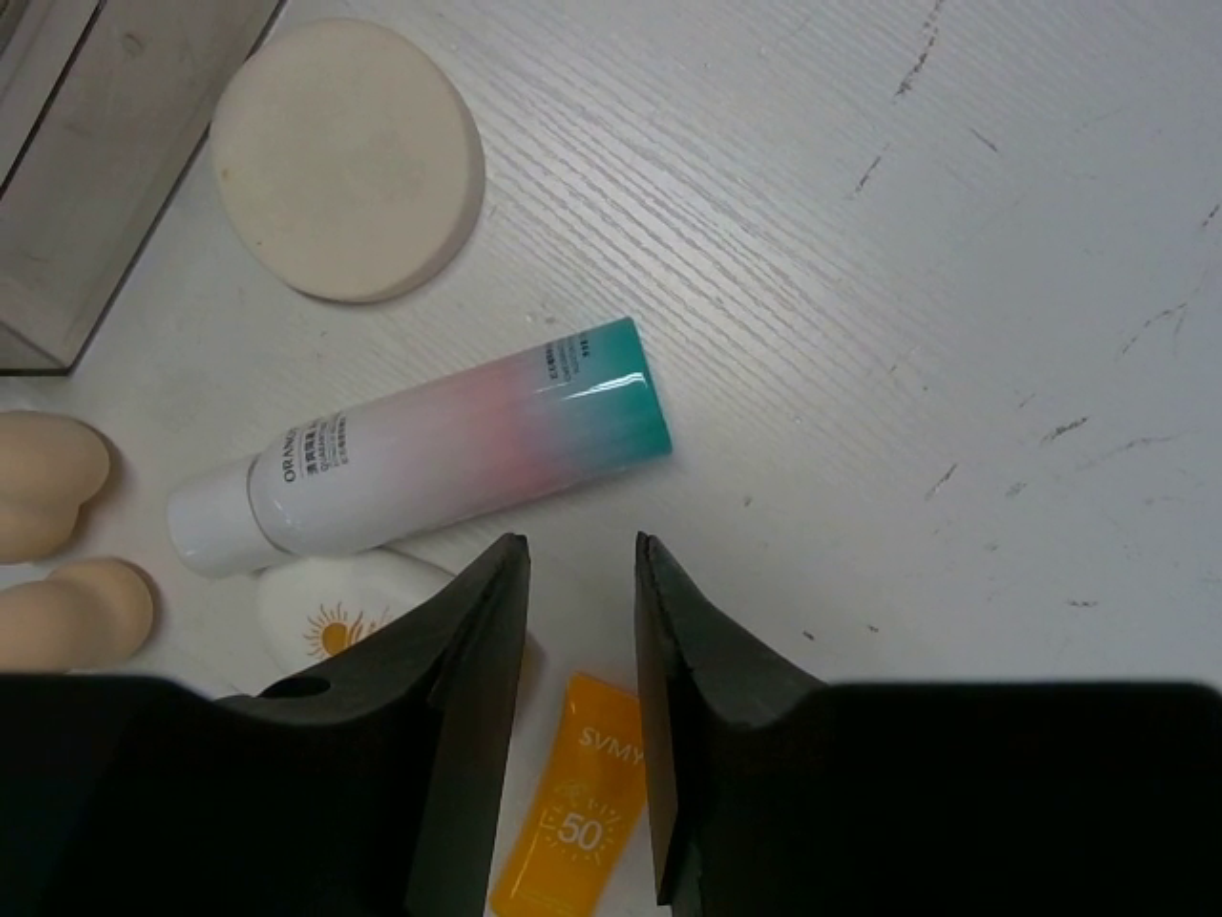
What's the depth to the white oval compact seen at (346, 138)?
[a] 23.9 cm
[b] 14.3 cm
a
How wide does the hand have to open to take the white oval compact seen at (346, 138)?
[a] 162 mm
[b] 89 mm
b
